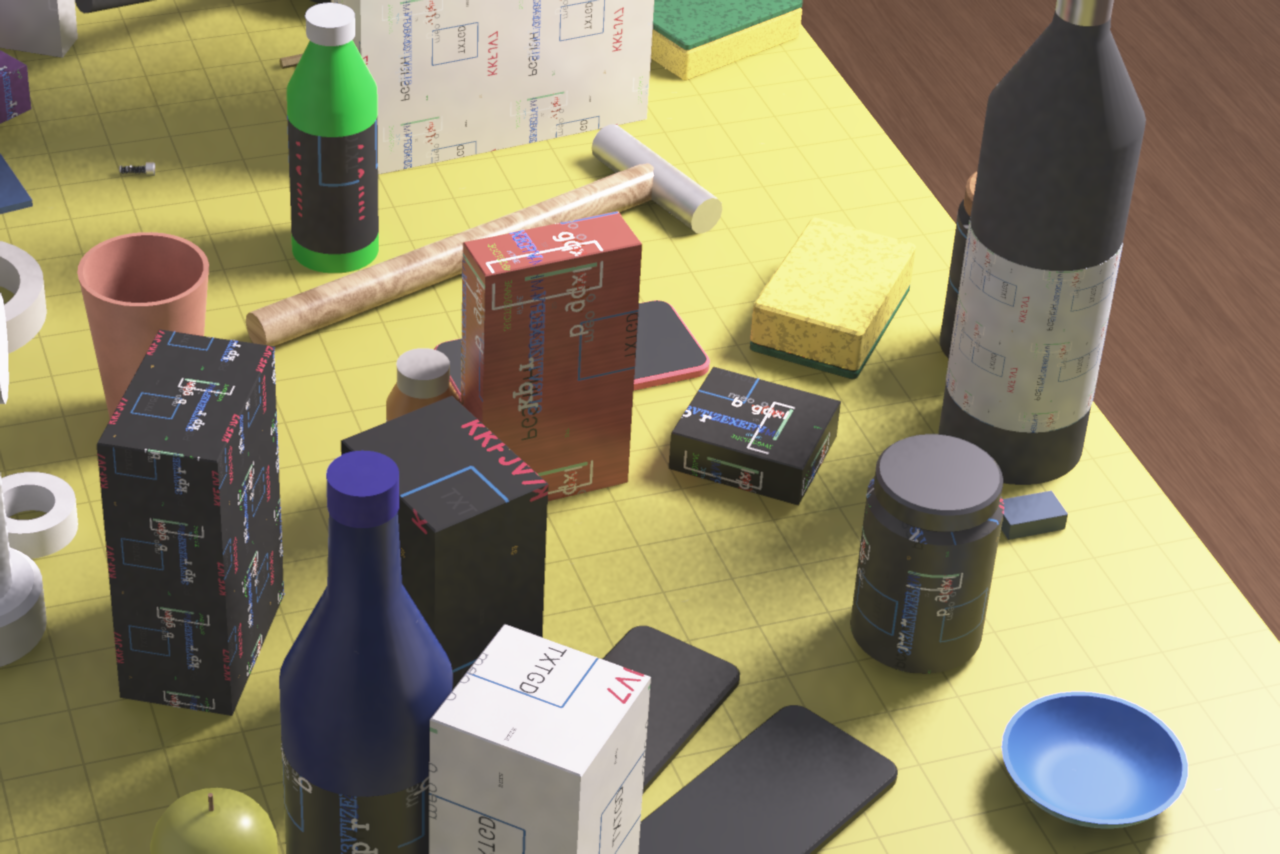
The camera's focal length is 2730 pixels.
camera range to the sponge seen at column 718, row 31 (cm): 197
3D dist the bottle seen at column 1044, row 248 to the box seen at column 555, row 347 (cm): 28
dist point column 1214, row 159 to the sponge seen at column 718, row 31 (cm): 133
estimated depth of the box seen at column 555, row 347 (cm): 152
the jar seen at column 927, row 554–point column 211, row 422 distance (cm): 38
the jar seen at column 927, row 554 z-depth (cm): 143
